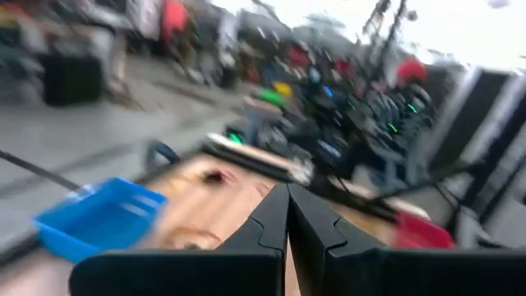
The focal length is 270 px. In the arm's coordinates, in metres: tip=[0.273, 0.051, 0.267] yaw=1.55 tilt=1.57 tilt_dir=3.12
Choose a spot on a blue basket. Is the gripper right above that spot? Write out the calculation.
Blue basket: pixel (97, 223)
Going straight down, the gripper lands: below the picture
Gap right in the picture ≈ -0.225 m
Gap up in the picture ≈ 0.271 m
Picture right, in the arm's axes = (cos(yaw), sin(yaw)) = (cos(1.55), sin(1.55)) = (0.021, 1.000)
Picture up, in the arm's axes = (-sin(yaw), cos(yaw)) = (-1.000, 0.021)
Move = gap right · picture right + gap up · picture up = -0.225 · (0.021, 1.000) + 0.271 · (-1.000, 0.021) = (-0.276, -0.219) m
New position = tip + move = (0.273, 0.051) + (-0.276, -0.219) = (-0.003, -0.168) m
Length of the move = √((-0.276)² + (-0.219)²) = 0.352 m
Lined up (within 0.02 m)? 0.352 ≥ 0.02, so no
